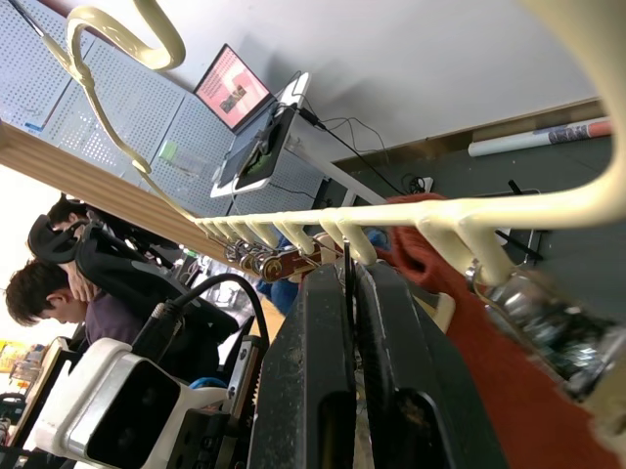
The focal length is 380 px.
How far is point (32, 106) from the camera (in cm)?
148.8
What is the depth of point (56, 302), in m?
1.294
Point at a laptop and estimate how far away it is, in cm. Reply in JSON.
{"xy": [235, 88], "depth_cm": 139.9}
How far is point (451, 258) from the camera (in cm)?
8.9
